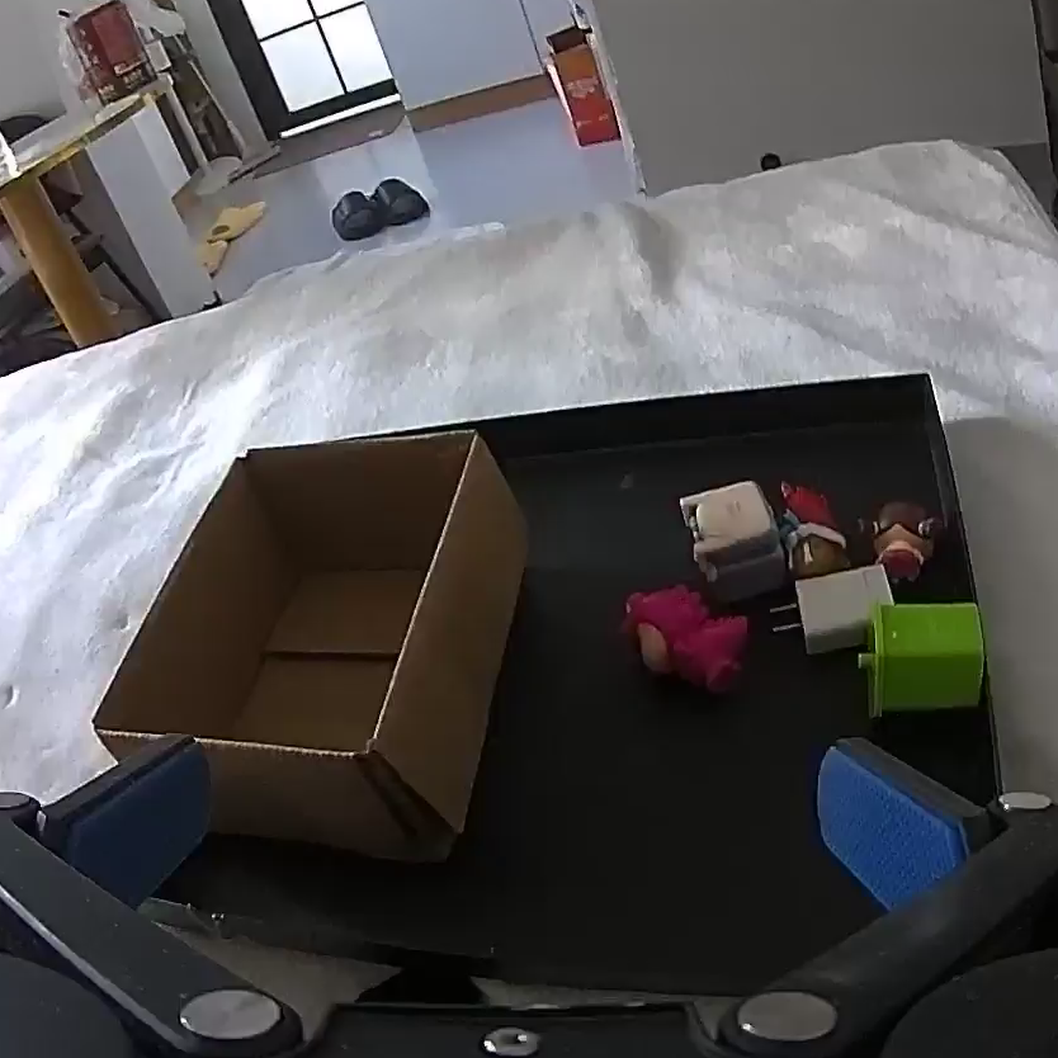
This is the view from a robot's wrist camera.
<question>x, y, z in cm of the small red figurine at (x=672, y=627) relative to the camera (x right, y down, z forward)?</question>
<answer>7.1, 5.3, 41.8</answer>
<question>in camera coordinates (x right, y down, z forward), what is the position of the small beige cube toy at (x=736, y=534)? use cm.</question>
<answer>10.4, 1.2, 43.2</answer>
